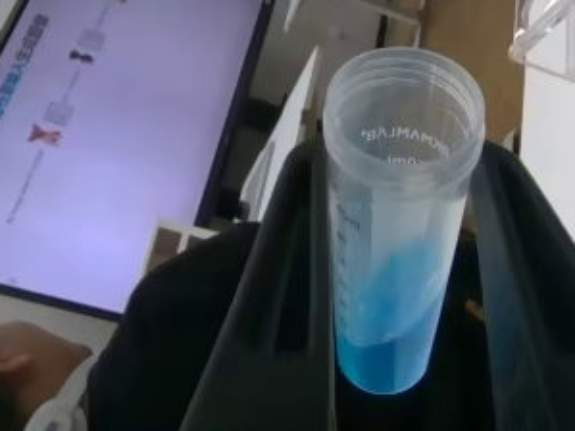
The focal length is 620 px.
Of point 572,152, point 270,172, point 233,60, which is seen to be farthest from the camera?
point 233,60

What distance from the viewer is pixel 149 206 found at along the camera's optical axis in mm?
2903

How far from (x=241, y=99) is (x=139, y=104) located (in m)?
0.495

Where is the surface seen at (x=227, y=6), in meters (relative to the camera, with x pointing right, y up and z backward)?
(-0.310, 1.110, -3.294)

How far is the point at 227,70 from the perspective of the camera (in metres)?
3.198

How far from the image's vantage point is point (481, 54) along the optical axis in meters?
2.351

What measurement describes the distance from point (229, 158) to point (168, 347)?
7.974 ft

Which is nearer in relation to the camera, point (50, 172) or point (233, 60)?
point (50, 172)

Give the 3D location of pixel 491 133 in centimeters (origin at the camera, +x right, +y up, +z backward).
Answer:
(70.7, 28.2, -208.3)

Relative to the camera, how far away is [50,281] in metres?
2.710

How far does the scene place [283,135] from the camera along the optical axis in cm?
186.2

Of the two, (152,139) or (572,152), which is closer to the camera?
(572,152)

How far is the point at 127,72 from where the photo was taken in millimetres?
3050

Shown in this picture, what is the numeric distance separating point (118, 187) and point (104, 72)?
57.9 cm

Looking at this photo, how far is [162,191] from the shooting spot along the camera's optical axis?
2.940 meters

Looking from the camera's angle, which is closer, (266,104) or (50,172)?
(50,172)

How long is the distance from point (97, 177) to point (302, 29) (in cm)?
164.0

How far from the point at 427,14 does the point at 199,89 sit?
1254 millimetres

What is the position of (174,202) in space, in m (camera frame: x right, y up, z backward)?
(-0.515, 0.061, -2.941)

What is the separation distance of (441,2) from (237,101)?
3.736 feet

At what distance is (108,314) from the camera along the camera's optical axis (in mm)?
2738

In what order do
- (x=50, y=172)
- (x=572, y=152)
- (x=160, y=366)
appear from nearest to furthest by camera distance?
(x=572, y=152) → (x=160, y=366) → (x=50, y=172)

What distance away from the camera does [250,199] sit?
2.142 m
